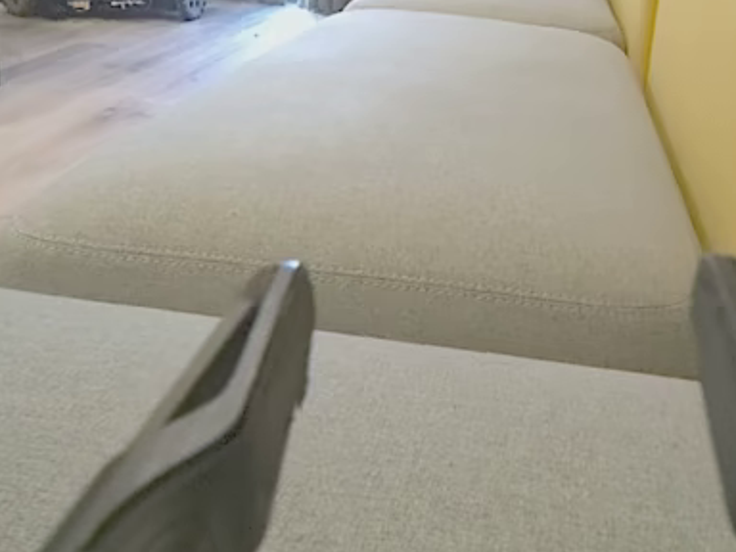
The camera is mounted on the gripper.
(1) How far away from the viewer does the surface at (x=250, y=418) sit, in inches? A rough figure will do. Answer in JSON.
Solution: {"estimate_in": 3}
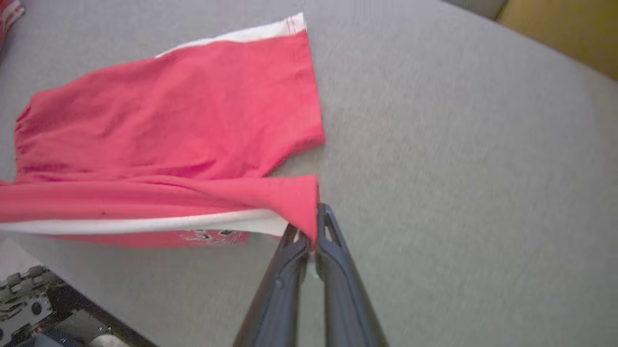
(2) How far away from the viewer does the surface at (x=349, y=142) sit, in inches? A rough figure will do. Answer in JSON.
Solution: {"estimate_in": 10}
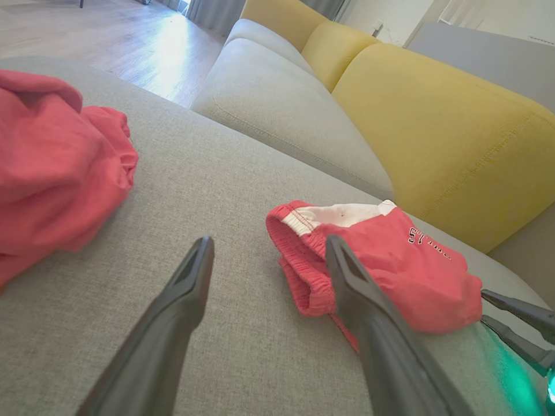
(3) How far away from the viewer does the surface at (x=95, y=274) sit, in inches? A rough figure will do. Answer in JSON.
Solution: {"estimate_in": 6}
